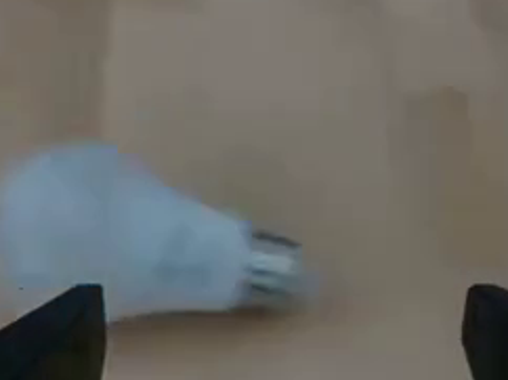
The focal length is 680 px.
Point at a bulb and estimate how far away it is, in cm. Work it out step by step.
Location: (89, 225)
Edge pixels: (143, 169), (143, 313)
Apparent size = 313 − 169 = 144 px
Actual size ≈ 4.6 cm
Depth = focal length × actual size / apparent size = 680 × 4.6 / 144 = 21.7 cm
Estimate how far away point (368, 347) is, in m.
0.226
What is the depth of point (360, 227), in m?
0.254
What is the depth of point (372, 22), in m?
0.323
